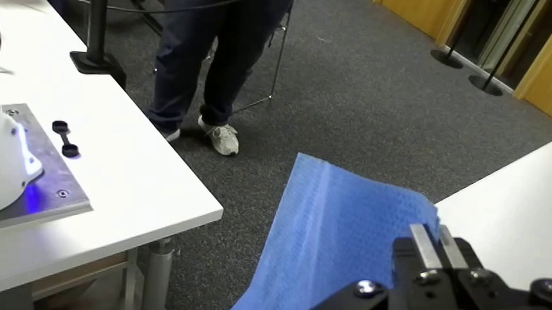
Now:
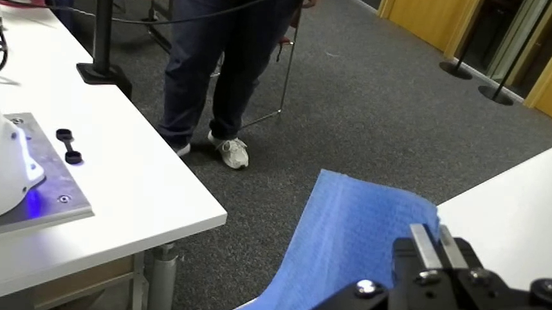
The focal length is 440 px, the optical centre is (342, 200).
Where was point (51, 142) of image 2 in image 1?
[47, 134]
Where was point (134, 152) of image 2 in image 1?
[130, 146]
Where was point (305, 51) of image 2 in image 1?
[297, 35]
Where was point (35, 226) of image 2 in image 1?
[34, 221]
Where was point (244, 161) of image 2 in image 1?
[234, 148]
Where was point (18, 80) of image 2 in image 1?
[12, 68]
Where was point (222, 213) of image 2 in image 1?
[218, 208]
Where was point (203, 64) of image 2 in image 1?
[195, 52]
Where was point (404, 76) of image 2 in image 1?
[396, 64]
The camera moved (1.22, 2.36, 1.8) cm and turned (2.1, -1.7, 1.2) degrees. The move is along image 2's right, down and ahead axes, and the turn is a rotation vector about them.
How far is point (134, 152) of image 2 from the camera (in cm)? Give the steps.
Match in image 1: (130, 146)
Lens distortion: small
Without the rotation = (130, 146) rotated by (-2.1, 1.7, -1.2) degrees = (146, 167)
Parallax in y = 167 - 152 = 15 px
Pixels from centre = 167 - 200 = -33 px
Depth = (focal length × move down - pixels from centre × move ahead) / parallax = (440 × 2.36 - (-33) × 1.8) / 15 = (1038.4 - (-59.4)) / 15 = 1097.8 / 15 = 73.2 cm
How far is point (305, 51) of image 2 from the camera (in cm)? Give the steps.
Match in image 1: (297, 35)
Lens distortion: small
Without the rotation = (297, 35) rotated by (-2.1, 1.7, -1.2) degrees = (307, 54)
Parallax in y = 54 - 51 = 3 px, too small to triangulate
Estimated depth ≈ 347.1 cm
